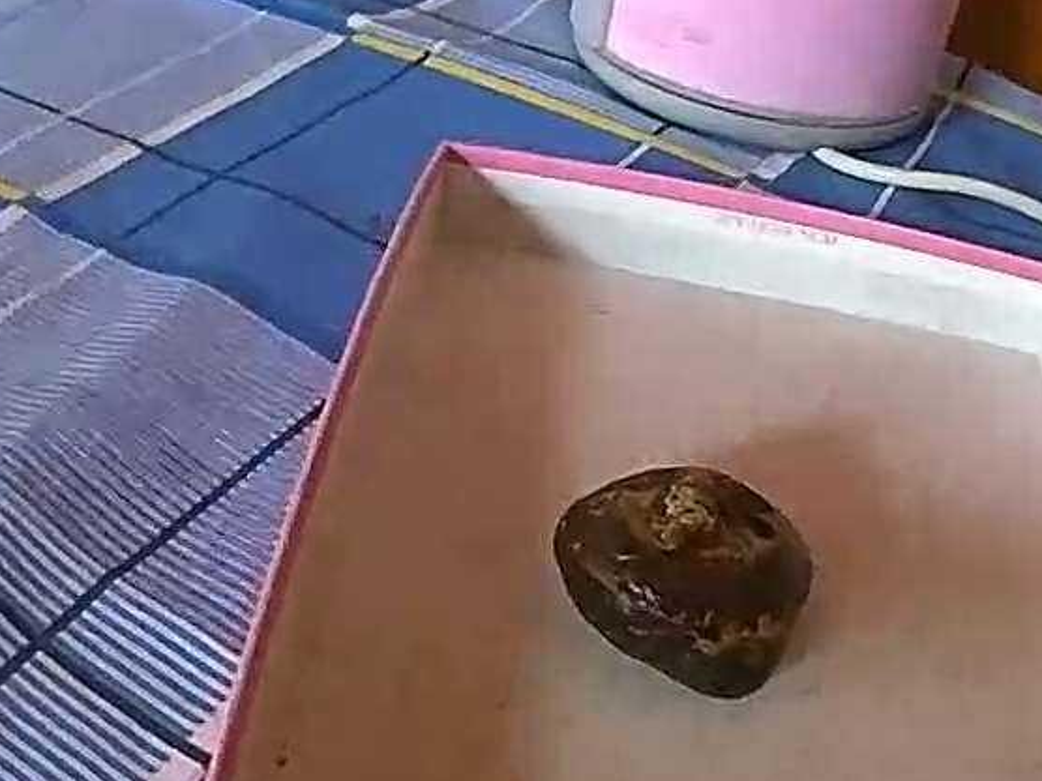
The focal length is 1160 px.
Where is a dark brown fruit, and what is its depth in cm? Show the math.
Pixel: (677, 568)
Endpoints: (569, 508), (793, 626)
Size in pixels = sqrt((793 - 569)^2 + (626 - 508)^2) = 253 px
Real size ≈ 4.8 cm
Distance from the camera = focal length * real size / size in pixels = 1160 * 4.8 / 253 = 22.0 cm
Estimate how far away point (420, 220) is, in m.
0.278
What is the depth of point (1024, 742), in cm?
22.1
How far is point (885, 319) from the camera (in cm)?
32.2
